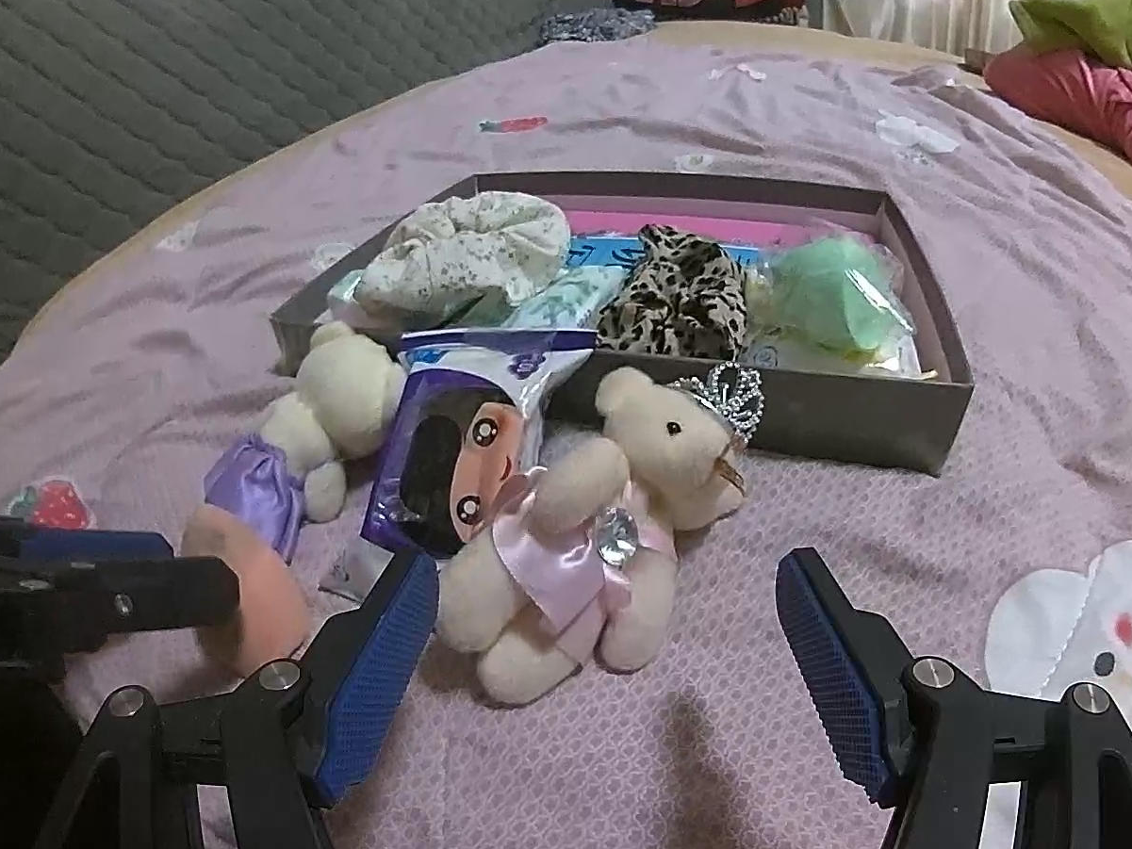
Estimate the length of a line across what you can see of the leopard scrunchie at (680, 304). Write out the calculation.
True size ≈ 5.3 cm
Edge pixels: (619, 285), (747, 301)
Size in pixels = √((747 − 619)² + (301 − 285)²) = 129 px
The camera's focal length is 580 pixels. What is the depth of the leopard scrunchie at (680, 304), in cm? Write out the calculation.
Depth = focal length × true size ÷ size in pixels = 580 × 5.3 ÷ 129 = 23.8 cm
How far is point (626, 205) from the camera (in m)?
0.396
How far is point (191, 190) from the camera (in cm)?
55.5
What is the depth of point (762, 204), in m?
0.372
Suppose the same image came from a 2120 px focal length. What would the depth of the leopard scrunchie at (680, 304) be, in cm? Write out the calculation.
Depth = focal length × true size ÷ size in pixels = 2120 × 5.3 ÷ 129 = 87.1 cm
